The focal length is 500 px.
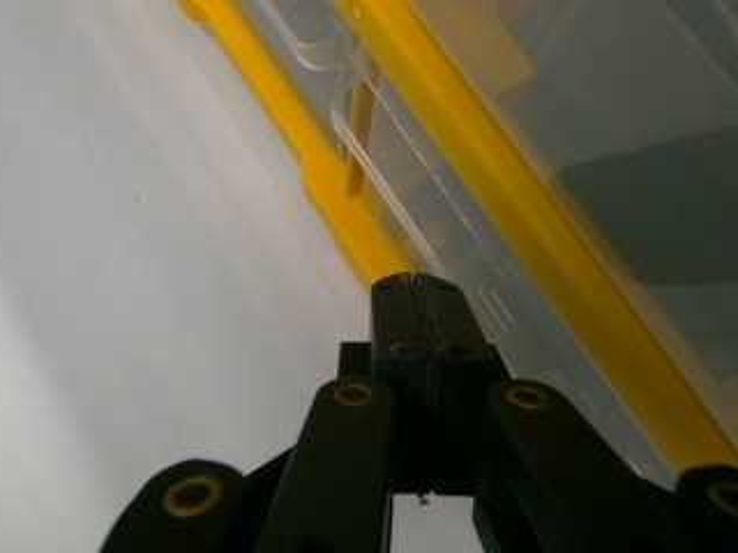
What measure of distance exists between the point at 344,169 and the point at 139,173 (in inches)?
3.43

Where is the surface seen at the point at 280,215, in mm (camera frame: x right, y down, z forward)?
(-36, -25, 203)

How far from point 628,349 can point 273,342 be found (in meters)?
0.14

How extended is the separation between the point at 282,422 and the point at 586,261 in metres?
0.14

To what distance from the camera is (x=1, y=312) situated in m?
0.19

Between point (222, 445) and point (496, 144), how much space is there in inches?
5.82

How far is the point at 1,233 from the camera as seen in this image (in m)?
0.19

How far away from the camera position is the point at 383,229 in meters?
0.18

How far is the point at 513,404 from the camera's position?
2.82 inches

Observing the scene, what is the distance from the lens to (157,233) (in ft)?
0.65

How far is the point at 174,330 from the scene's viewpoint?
0.19 meters

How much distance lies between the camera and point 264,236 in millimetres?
200

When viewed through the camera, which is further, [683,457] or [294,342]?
[294,342]

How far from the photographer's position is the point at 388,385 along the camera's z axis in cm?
8.0

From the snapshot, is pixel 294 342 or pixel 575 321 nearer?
pixel 575 321

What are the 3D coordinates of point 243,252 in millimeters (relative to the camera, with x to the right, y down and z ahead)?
(-50, -10, 198)

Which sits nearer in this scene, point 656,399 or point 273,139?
point 656,399

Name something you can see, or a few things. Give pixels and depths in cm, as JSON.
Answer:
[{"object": "lowest yellow rail", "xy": [358, 217], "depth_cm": 18.3}]
